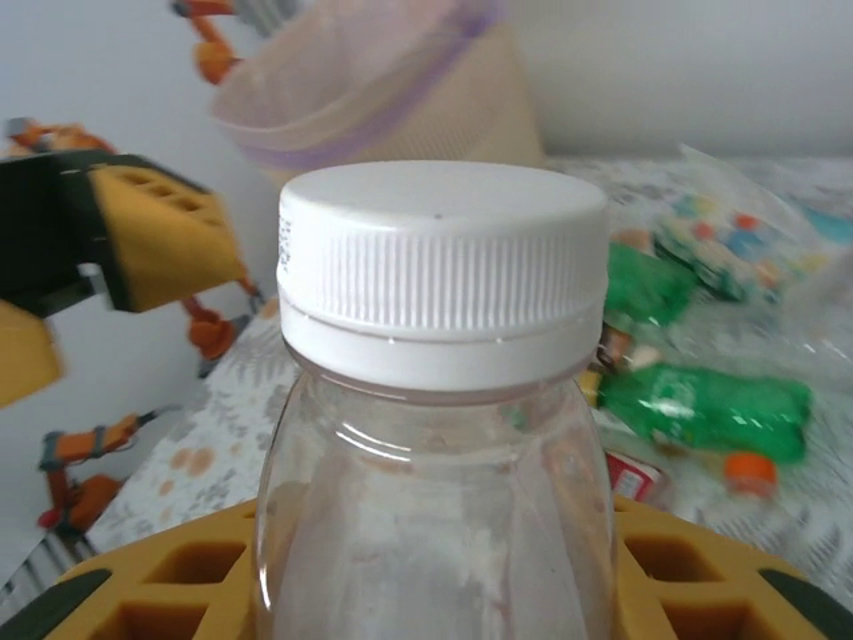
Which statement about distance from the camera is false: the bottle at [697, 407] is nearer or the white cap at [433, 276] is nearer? the bottle is nearer
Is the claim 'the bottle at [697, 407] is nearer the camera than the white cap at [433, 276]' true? no
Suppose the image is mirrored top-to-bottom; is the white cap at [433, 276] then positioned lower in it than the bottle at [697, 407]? yes
